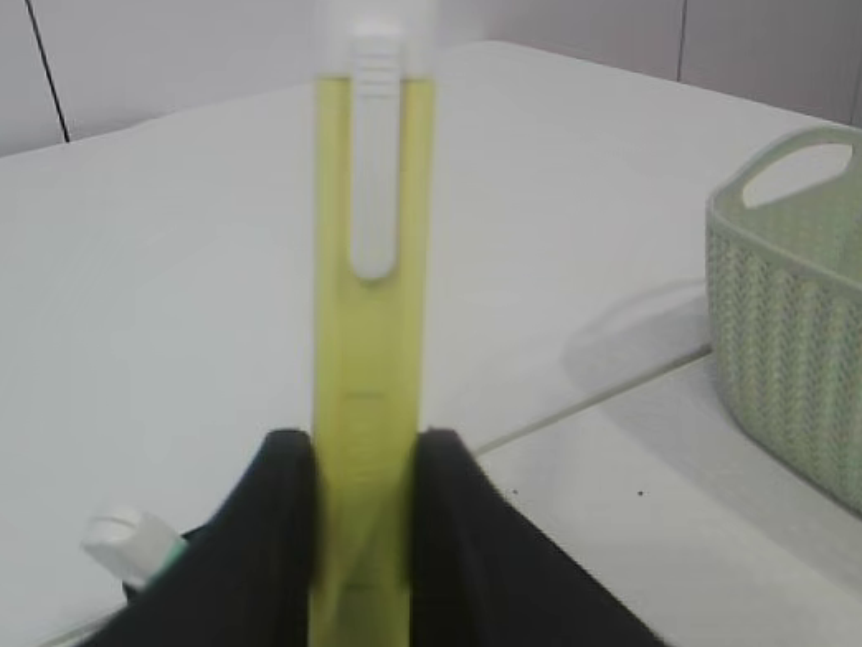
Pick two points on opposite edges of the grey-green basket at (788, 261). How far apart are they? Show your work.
Physical span: about 13.0 cm
Edge pixels: (790, 136), (790, 464)
Span in the image = 464 - 136 = 328 px
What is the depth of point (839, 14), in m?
1.25
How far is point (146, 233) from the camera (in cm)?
56.6
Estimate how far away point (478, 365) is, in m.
0.39
